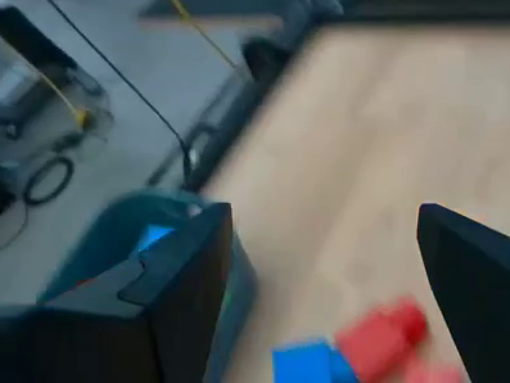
For the gripper to line itself up with the red block at (373, 343), does it need to move left or right?
[1] left
[2] right
Answer: 2
i want the blue block at (301, 359) where the red block at (373, 343) is. how far left/right, up/down and forward/back in camera terms?
[1] right: 44 millimetres, then up: 14 millimetres, then back: 9 millimetres
[2] left: 44 millimetres, then up: 14 millimetres, then back: 9 millimetres
Answer: 1
